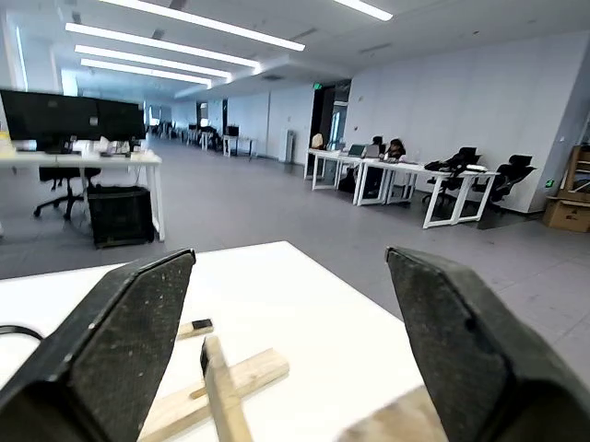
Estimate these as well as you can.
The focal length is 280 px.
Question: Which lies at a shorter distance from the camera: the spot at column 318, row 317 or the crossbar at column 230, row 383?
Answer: the crossbar at column 230, row 383

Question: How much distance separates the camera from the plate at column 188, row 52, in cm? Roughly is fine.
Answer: not in the image

